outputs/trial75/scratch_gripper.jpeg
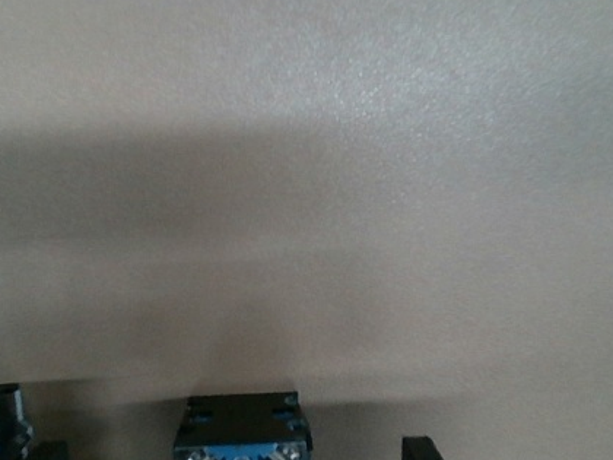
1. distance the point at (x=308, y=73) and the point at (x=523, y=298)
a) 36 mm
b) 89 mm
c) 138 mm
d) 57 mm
b
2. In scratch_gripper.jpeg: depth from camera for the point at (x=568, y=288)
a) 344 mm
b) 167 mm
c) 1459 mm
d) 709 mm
b
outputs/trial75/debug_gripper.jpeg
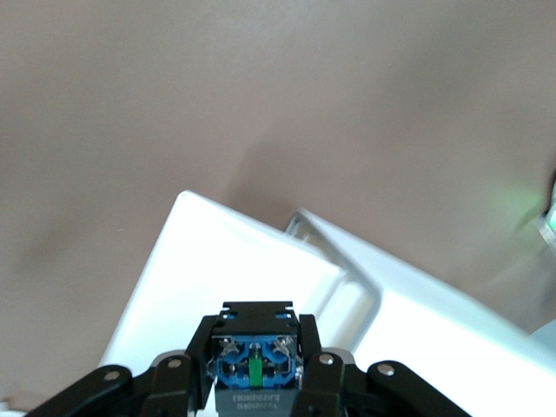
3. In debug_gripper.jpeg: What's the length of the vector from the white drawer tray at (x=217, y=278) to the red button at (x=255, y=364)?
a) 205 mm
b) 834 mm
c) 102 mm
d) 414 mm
a
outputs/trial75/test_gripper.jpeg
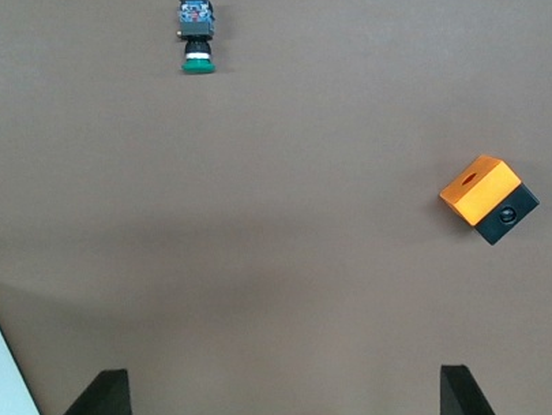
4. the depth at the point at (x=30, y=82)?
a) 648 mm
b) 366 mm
a
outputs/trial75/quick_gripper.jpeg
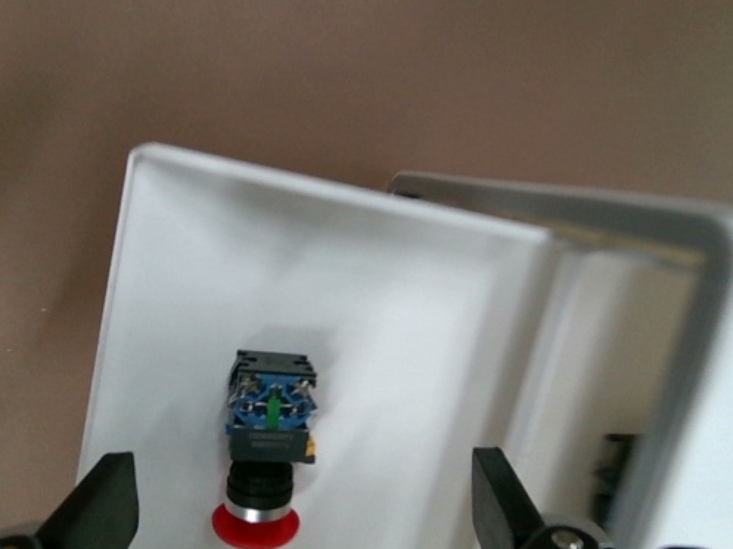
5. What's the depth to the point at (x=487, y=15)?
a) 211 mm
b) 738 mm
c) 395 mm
c
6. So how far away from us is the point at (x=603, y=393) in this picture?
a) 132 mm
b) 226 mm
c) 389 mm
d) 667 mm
b
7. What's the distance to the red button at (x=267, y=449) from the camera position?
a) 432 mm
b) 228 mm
b
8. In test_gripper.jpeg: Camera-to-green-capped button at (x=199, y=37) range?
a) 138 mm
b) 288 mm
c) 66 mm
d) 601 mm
d
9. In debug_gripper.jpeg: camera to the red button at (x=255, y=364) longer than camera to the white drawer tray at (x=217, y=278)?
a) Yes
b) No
b
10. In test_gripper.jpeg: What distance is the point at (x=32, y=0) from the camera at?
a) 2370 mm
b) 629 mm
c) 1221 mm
b
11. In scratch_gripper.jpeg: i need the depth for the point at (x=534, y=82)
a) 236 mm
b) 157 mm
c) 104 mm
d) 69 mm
b
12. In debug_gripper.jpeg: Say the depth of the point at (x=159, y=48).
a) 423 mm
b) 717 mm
a
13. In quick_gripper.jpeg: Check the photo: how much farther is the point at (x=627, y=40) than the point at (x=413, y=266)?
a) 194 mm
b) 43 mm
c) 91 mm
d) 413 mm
a
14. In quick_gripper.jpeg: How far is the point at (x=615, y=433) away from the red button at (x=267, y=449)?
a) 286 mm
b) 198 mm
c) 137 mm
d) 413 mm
c
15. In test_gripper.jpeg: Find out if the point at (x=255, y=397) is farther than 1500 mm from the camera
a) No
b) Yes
a
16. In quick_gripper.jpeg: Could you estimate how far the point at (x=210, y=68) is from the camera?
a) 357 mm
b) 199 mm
a
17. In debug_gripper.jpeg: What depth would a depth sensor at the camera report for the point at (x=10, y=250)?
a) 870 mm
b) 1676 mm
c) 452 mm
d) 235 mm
c
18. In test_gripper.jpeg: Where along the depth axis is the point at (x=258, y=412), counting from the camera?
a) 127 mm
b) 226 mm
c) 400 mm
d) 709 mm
d
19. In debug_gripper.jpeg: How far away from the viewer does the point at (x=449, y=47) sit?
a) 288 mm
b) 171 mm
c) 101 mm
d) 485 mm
d
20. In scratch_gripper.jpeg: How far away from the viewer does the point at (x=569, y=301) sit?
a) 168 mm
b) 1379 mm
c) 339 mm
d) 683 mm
a
